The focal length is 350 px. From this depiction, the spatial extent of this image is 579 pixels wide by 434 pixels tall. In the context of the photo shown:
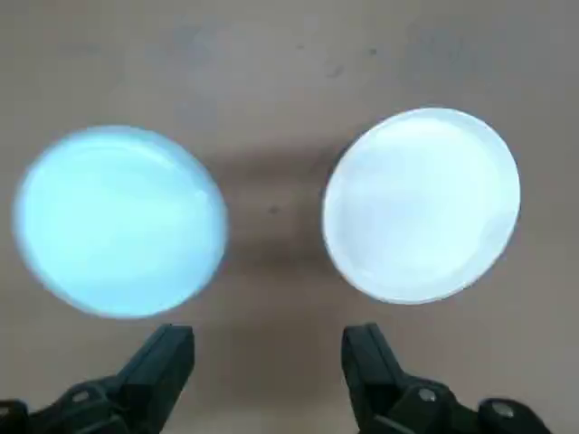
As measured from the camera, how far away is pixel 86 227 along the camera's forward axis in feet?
0.973

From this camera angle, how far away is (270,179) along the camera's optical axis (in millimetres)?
323

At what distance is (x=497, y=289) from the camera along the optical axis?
37.6 cm

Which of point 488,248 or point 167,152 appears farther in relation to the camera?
point 488,248

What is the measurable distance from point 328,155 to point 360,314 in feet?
0.564

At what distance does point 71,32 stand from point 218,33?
11.7 centimetres

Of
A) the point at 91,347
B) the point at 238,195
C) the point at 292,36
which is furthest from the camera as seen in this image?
the point at 91,347

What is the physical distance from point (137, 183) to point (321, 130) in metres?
0.164

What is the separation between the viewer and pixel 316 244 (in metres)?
0.346

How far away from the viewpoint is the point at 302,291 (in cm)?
36.0

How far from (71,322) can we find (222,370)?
163 millimetres

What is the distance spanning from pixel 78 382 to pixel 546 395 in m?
0.549

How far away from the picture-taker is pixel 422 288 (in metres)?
0.353

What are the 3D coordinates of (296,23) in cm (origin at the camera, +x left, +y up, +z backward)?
(-0.3, 16.2, -28.7)

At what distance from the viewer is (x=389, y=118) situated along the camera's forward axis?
30.7 centimetres

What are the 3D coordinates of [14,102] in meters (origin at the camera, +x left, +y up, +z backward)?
(0.232, 0.099, -0.290)

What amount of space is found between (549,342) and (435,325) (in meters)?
0.144

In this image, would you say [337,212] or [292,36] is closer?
[292,36]

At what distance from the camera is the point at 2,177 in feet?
1.007

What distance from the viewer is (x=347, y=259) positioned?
33.9cm

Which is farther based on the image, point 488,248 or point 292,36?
point 488,248

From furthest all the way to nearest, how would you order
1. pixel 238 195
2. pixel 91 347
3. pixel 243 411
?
pixel 243 411 > pixel 91 347 > pixel 238 195

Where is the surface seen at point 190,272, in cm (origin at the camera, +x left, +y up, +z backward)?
(9.5, -4.8, -32.5)
